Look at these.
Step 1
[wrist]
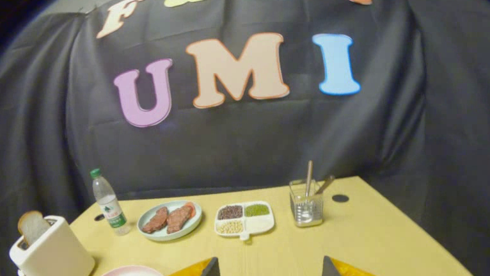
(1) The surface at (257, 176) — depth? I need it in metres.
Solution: 0.866 meters
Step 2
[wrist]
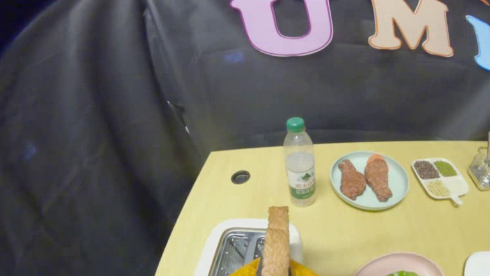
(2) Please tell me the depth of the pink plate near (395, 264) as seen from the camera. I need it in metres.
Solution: 0.238 meters
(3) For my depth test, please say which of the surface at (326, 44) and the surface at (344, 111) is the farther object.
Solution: the surface at (344, 111)
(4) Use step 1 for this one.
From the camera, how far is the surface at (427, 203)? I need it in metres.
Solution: 0.665 meters
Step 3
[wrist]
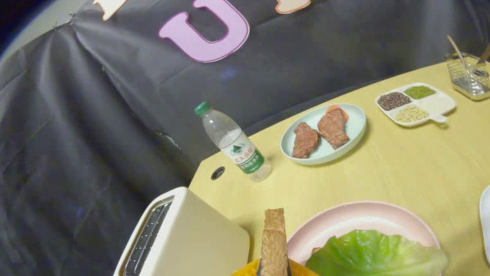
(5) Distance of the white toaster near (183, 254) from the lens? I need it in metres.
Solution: 0.215 meters
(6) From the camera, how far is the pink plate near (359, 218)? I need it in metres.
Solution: 0.229 meters
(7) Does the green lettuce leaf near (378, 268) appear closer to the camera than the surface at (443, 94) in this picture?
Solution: yes
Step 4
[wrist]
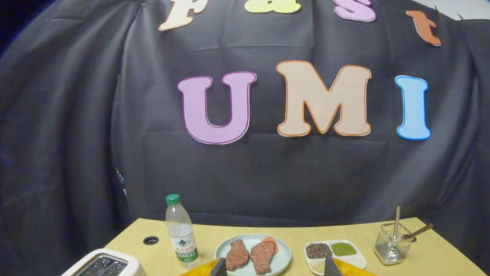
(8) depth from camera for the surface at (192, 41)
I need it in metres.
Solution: 0.829 meters
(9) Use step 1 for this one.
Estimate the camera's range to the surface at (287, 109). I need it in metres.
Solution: 0.812 meters
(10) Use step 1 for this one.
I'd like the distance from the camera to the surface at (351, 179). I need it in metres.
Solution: 0.698 meters
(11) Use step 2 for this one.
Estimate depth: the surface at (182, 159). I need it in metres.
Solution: 0.835 meters
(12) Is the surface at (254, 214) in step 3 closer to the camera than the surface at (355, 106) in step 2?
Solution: yes
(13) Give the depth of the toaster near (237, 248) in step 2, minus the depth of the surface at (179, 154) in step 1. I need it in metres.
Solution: -0.617 meters
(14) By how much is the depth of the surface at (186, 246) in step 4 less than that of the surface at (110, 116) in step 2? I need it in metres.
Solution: 0.191 meters
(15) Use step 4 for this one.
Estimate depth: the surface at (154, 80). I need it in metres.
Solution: 0.858 meters
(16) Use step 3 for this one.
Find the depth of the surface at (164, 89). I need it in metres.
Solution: 0.825 meters
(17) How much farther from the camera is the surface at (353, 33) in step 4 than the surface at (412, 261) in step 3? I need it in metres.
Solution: 0.581 meters
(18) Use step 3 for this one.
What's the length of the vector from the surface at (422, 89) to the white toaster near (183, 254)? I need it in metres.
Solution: 0.608 meters
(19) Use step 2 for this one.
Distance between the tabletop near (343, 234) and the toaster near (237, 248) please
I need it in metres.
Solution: 0.244 meters
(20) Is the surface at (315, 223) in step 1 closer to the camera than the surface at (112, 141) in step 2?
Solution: yes
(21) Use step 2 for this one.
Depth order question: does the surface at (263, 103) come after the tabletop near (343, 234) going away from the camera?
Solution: yes
